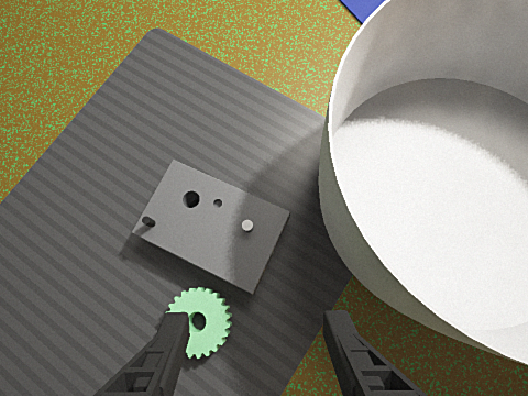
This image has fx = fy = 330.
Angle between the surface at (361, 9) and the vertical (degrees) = 90
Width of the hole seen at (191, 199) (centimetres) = 1.1
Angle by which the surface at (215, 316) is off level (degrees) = 0
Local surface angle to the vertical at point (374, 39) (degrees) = 3
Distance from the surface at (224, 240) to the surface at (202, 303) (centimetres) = 4.0
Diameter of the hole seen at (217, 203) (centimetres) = 0.6
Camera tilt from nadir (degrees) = 16
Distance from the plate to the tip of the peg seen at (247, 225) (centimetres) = 0.8
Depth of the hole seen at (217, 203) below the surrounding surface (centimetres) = 0.4
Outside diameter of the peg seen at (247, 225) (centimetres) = 0.7
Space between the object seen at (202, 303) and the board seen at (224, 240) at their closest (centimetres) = 0.9
